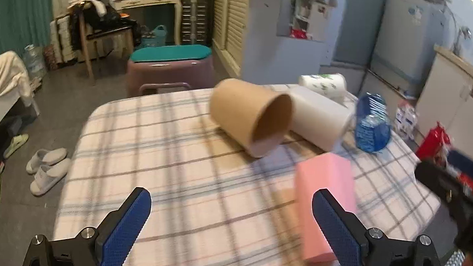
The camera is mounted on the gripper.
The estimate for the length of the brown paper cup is 11.4 cm.
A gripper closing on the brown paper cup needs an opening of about 7.4 cm.
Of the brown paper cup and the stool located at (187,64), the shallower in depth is the brown paper cup.
